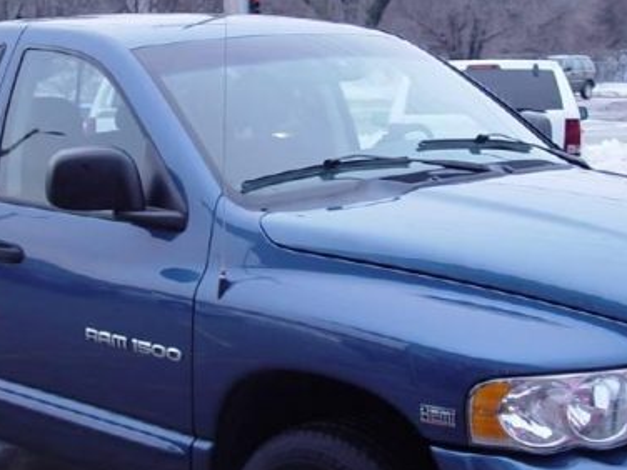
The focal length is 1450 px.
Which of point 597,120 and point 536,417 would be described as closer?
point 536,417

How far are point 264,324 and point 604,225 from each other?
3.31ft

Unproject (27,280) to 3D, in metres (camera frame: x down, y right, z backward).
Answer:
(0.16, -0.98, -4.91)

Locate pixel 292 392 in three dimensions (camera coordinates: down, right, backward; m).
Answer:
(0.47, -0.06, -4.30)

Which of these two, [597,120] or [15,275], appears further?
[597,120]

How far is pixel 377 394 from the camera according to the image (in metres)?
3.83

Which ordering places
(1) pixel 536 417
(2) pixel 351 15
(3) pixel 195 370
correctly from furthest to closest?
1. (2) pixel 351 15
2. (3) pixel 195 370
3. (1) pixel 536 417

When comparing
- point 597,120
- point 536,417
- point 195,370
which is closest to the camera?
point 536,417

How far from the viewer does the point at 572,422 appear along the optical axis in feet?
11.9

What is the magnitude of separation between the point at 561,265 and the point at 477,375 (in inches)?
16.3

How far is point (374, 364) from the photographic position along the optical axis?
383 cm

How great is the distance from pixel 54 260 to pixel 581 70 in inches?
2064

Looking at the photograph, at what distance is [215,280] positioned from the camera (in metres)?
4.32

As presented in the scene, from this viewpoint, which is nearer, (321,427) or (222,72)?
(321,427)

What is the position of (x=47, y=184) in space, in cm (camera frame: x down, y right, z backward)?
(-16, -82, -446)

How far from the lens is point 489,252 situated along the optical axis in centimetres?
392

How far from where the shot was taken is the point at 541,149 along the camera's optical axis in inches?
213

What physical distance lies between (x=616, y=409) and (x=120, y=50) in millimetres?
2192

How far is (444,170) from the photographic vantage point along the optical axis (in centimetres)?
484

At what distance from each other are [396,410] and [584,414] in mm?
517

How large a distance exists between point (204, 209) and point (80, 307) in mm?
589

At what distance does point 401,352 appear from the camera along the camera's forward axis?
3.78 metres

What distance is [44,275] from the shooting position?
4.85 meters
